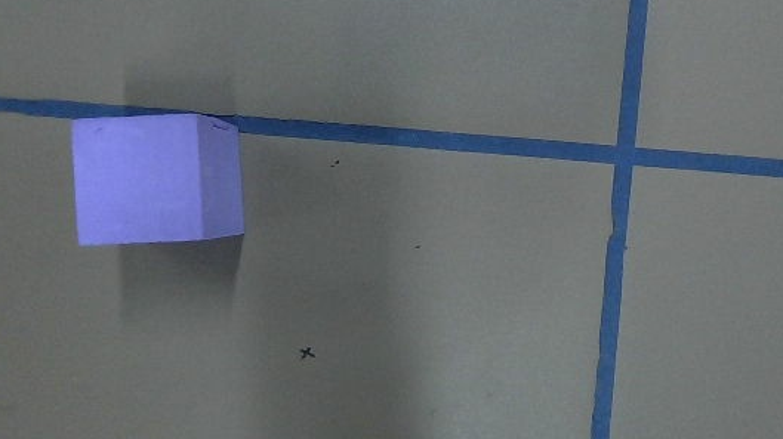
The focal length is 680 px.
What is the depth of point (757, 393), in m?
0.384
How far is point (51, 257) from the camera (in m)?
0.383
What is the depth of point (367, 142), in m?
0.382
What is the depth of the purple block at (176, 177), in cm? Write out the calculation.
Physical size ≈ 7.8 cm
Opposite edges: (76, 182), (240, 174)
Apparent size = √((240 − 76)² + (182 − 174)²) = 164 px
Depth = focal length × physical size / apparent size = 680 × 7.8 / 164 = 32.3 cm
